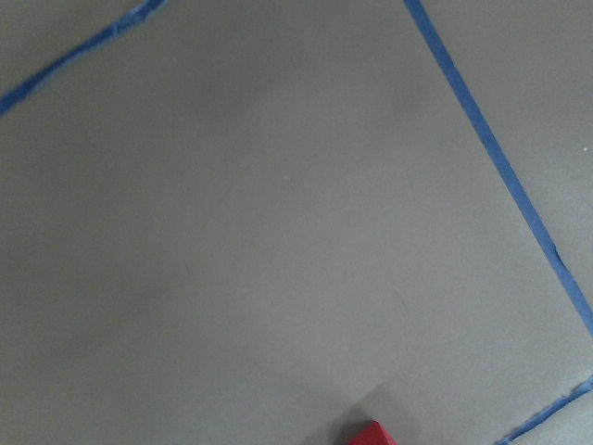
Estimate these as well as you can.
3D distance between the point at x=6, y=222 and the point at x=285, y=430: 0.25 metres
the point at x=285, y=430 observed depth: 0.32 metres
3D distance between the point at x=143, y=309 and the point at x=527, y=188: 0.29 metres
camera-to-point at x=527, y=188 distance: 0.32 metres
